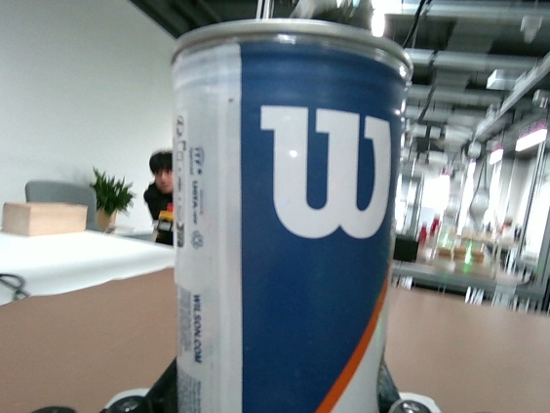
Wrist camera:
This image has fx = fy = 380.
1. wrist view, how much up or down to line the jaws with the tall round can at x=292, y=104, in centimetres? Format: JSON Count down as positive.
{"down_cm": -9.8}
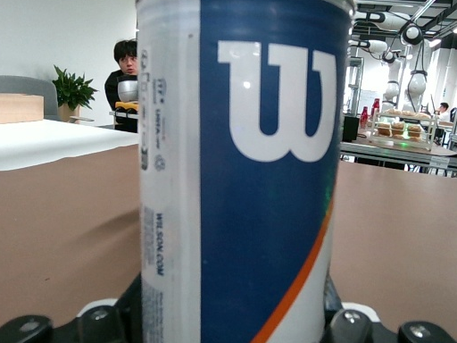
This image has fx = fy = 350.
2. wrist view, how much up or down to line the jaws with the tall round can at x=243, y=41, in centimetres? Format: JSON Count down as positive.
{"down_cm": -9.8}
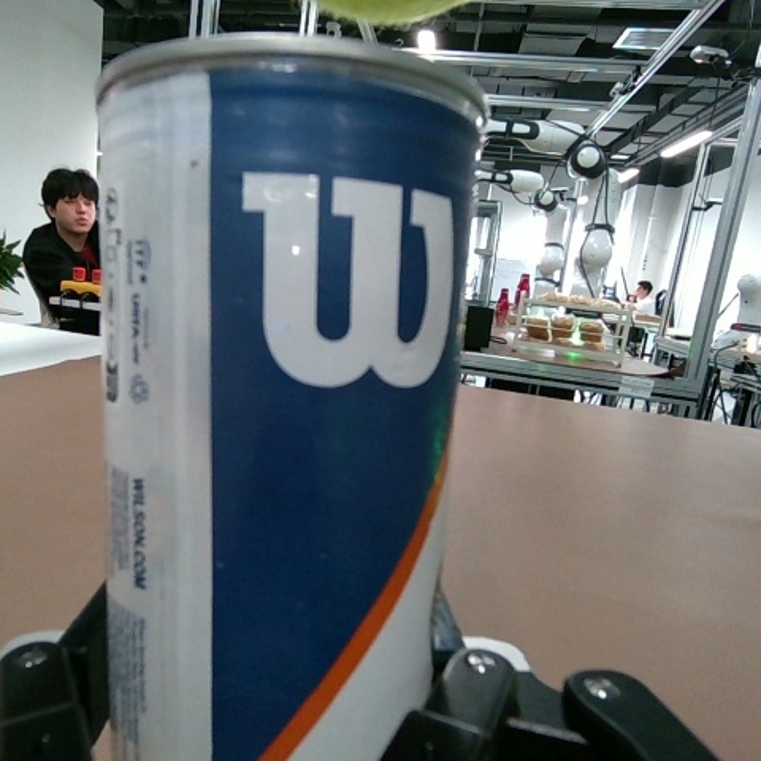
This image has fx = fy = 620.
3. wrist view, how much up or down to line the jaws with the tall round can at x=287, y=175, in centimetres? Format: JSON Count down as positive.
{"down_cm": -9.5}
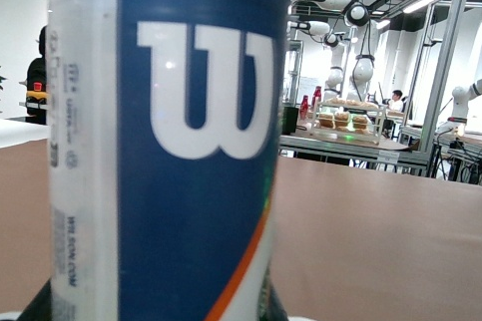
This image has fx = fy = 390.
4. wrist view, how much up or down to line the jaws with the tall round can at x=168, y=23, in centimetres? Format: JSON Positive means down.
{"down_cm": -9.6}
